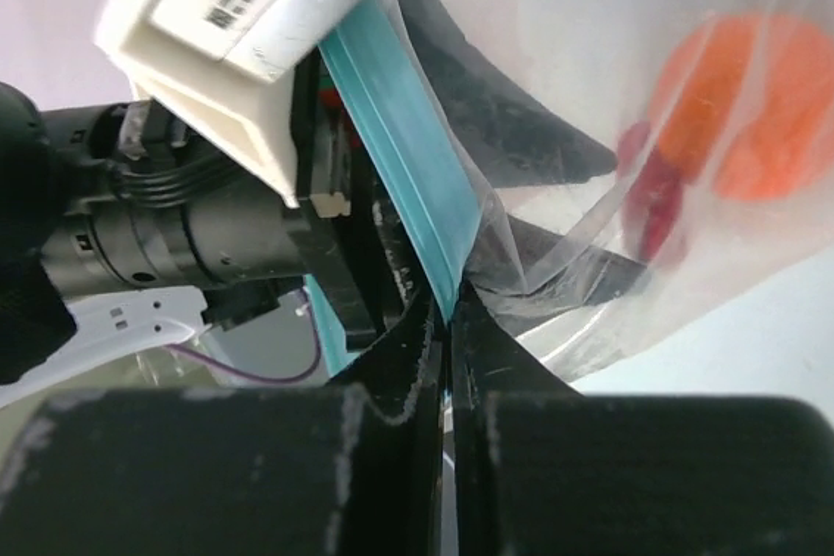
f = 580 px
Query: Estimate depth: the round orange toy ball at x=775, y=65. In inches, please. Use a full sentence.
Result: Measured from the camera, the round orange toy ball at x=775, y=65 is 10.2 inches away.
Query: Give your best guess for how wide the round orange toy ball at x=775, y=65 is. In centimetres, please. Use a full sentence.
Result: The round orange toy ball at x=775, y=65 is approximately 9.2 centimetres in width.
